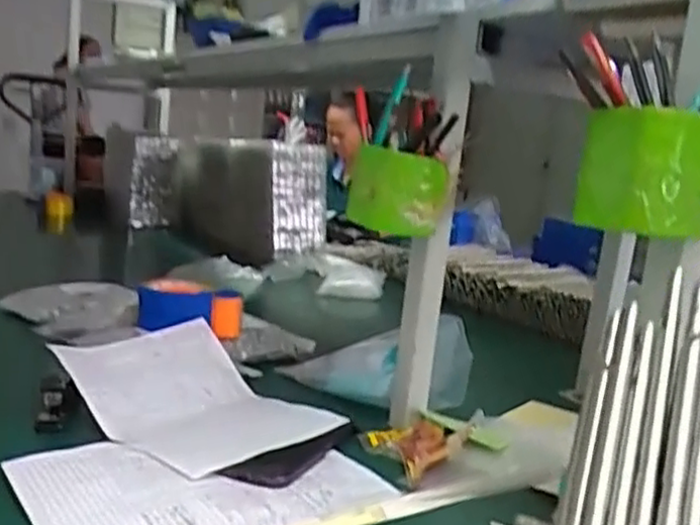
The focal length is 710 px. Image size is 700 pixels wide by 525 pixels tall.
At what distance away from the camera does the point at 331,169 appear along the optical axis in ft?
8.77

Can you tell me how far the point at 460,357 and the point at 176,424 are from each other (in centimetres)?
34.3

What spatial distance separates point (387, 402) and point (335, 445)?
0.338ft

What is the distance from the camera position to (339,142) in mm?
2507

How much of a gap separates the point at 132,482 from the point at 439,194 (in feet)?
1.29

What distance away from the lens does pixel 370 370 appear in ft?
2.77

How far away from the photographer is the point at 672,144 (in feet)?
1.48

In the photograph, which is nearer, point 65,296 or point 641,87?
point 641,87

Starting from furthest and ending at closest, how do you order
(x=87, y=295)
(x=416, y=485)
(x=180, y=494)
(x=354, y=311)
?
(x=354, y=311) → (x=87, y=295) → (x=416, y=485) → (x=180, y=494)

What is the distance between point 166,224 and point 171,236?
0.14m

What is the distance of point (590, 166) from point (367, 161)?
10.28 inches

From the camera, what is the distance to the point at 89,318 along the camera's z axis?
105.3 cm

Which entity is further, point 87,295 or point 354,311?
point 354,311

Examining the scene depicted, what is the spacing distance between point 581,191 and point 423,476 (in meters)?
0.33

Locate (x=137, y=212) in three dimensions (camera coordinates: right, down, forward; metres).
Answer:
(-0.664, -0.157, 2.269)

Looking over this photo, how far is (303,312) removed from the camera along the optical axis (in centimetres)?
145.0

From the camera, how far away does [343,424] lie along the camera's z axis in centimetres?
78.7

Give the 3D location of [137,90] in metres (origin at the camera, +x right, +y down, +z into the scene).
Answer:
(-0.718, -0.584, 2.457)

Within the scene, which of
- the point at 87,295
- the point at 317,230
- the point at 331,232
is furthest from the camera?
the point at 331,232

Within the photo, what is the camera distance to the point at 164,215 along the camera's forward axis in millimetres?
2228

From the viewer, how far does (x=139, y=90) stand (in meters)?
2.44

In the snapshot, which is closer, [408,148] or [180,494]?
[180,494]

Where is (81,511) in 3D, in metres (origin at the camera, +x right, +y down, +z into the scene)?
(-0.218, 0.202, 0.590)
